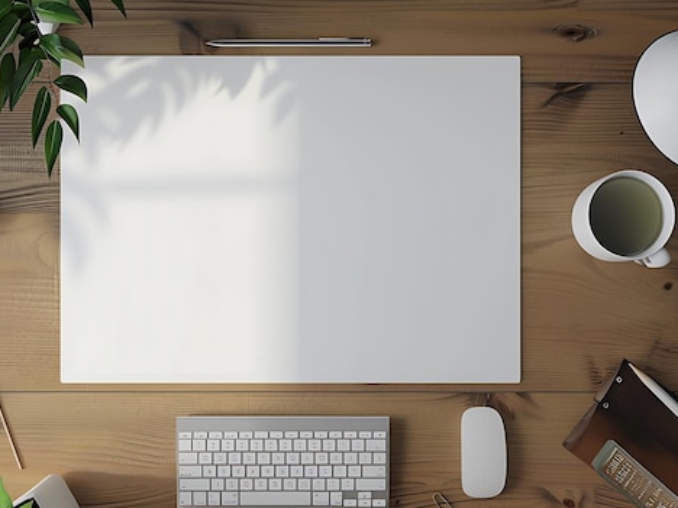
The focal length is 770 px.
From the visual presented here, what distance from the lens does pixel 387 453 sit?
971 millimetres

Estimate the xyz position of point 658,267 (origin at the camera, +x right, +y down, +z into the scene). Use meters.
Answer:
(0.39, 0.02, 0.95)

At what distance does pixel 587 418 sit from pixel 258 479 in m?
0.42

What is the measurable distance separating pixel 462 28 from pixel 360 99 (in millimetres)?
160

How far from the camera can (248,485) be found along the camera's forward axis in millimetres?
966

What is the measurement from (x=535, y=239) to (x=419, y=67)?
263mm

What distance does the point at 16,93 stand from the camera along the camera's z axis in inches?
31.3

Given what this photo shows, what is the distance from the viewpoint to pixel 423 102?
3.18ft

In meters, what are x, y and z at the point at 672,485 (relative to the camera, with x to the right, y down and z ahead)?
(0.42, 0.29, 0.98)

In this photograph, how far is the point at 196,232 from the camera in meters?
0.96

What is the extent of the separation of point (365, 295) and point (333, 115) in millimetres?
232

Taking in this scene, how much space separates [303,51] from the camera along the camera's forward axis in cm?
97

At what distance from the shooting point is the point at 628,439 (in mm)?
980

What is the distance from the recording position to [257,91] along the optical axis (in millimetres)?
959

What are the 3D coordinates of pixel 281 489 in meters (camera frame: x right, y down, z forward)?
(-0.07, 0.30, 0.97)

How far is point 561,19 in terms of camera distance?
39.0 inches

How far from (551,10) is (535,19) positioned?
0.02 m

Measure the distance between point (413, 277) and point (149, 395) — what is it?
0.37 metres
